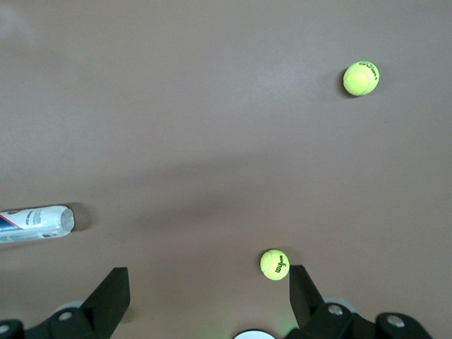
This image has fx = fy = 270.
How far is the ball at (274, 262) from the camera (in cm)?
59.9
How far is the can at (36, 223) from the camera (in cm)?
65.3
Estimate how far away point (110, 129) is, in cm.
63.9
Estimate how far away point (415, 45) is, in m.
0.568
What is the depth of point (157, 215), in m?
0.678
